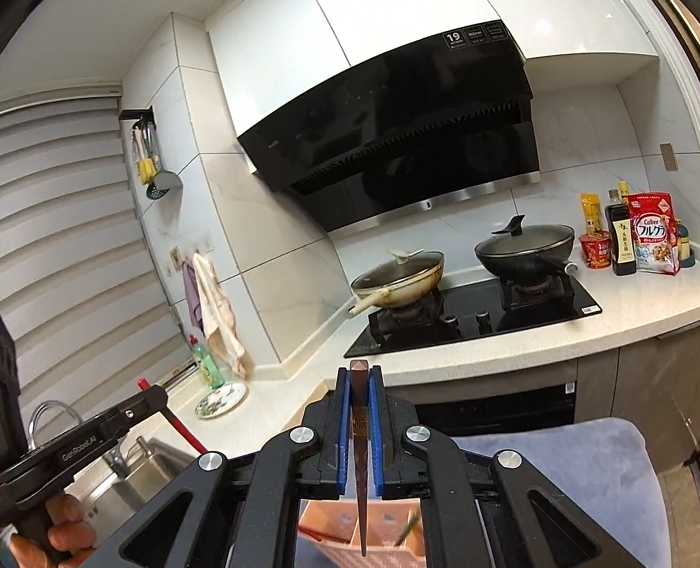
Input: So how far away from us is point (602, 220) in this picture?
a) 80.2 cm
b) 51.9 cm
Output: a) 80.2 cm
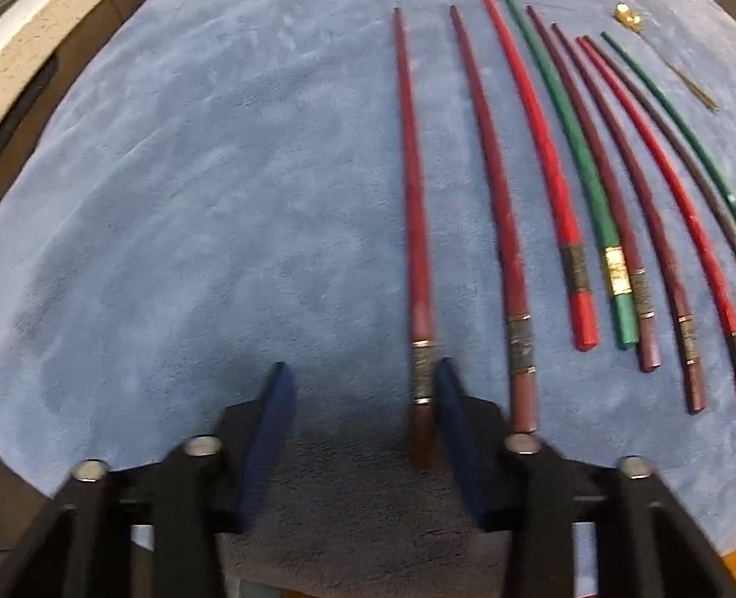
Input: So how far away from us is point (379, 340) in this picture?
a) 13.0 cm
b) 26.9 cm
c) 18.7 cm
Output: a) 13.0 cm
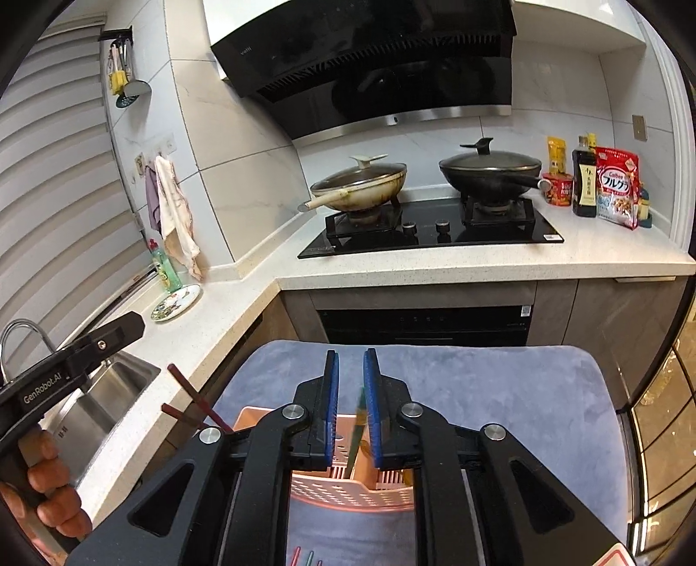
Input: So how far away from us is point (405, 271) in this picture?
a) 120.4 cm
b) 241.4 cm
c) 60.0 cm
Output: c) 60.0 cm
